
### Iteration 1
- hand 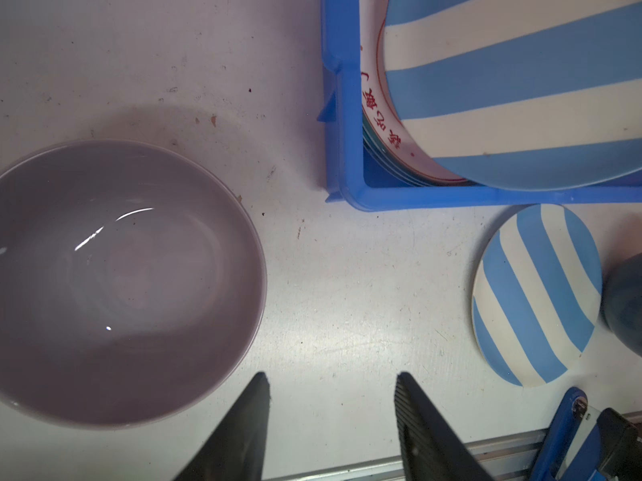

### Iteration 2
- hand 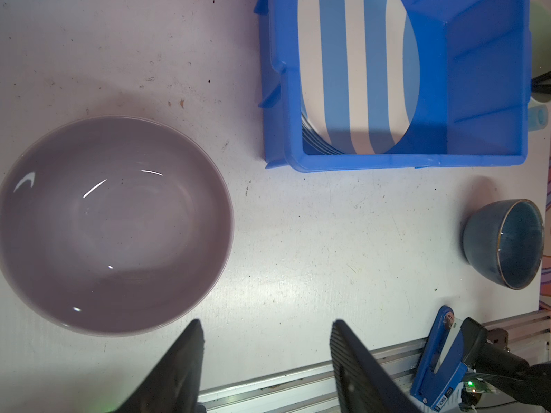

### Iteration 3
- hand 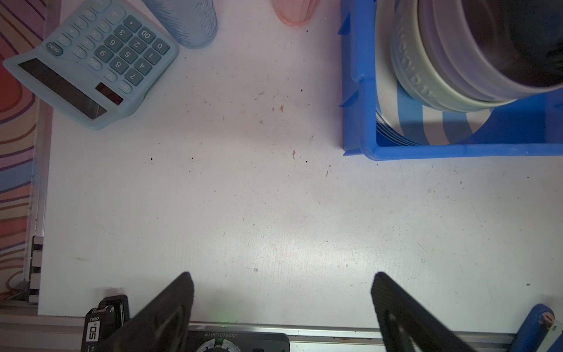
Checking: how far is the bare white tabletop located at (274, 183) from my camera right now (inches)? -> 11.3
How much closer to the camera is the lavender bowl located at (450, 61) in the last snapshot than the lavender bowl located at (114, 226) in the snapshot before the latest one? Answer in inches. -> 2.3
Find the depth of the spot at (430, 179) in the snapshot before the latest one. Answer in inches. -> 15.7
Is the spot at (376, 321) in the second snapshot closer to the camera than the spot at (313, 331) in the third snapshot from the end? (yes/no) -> no
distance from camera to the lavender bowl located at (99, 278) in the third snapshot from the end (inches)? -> 8.3
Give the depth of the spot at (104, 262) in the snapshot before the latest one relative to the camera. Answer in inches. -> 8.6
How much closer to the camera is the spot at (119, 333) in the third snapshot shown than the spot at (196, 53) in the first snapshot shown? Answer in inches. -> 6.1
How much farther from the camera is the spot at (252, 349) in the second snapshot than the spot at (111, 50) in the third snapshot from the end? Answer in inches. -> 3.2
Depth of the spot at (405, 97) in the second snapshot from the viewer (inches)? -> 12.0
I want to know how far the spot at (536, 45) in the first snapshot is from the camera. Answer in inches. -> 6.2
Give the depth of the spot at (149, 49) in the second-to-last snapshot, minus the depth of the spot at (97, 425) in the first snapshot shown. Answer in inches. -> 2.6
